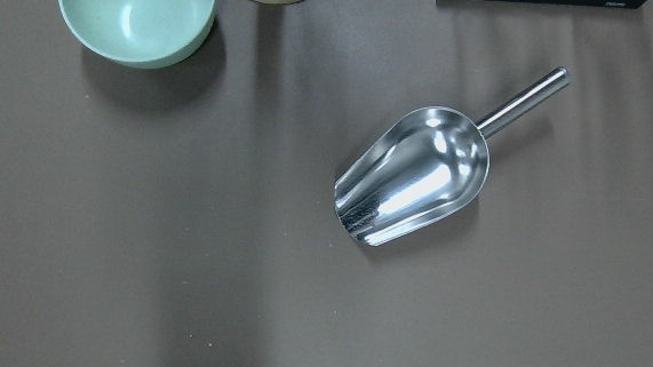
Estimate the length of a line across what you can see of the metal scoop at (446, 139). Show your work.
True size ≈ 8.7 cm
Opposite edges: (421, 109), (484, 183)
Size in the image = √((484 - 421)² + (183 - 109)²) = 97 px
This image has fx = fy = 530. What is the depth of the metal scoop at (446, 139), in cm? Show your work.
Depth = focal length × true size / size in the image = 530 × 8.7 / 97 = 47.5 cm
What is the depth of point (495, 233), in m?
0.504
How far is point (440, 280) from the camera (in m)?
0.497
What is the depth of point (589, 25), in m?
0.527
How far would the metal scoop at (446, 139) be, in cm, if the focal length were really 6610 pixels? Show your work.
Depth = focal length × true size / size in the image = 6610 × 8.7 / 97 = 592.9 cm
